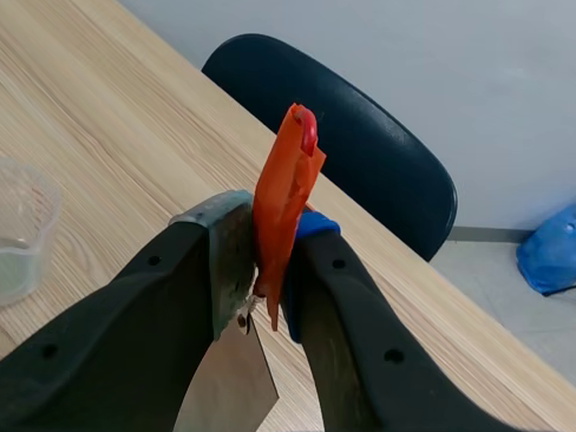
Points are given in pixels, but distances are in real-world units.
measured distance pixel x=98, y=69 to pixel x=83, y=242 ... 11.3 in.
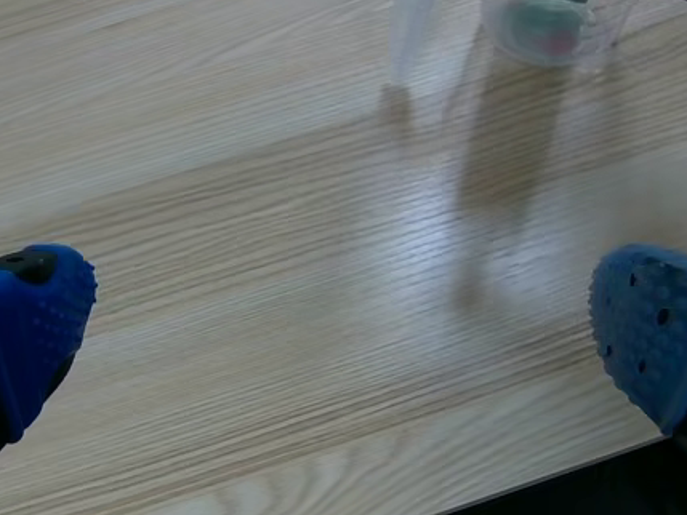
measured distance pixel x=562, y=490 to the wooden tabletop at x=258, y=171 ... 12.7 in.
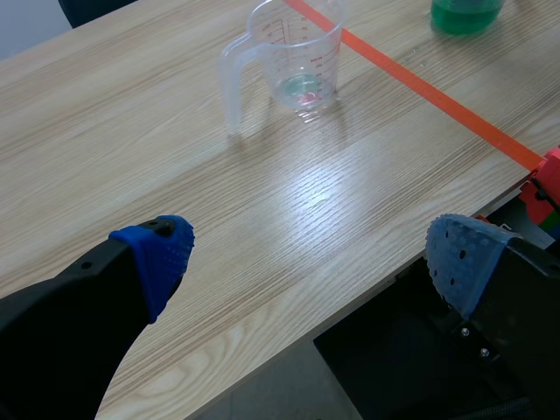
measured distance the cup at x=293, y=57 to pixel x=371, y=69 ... 5.0 in.
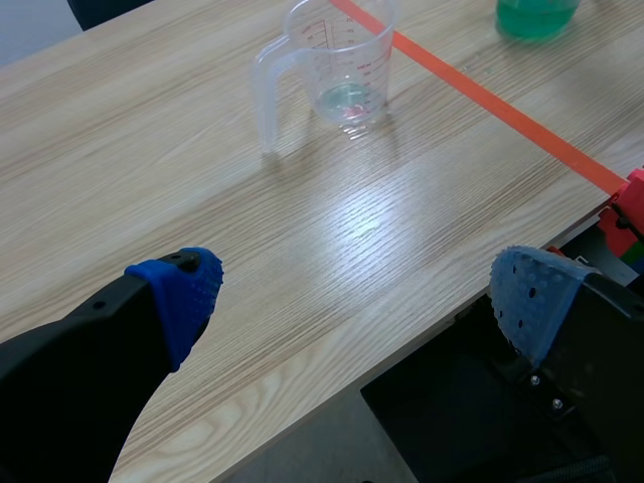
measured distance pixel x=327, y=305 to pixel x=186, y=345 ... 7.4 in.
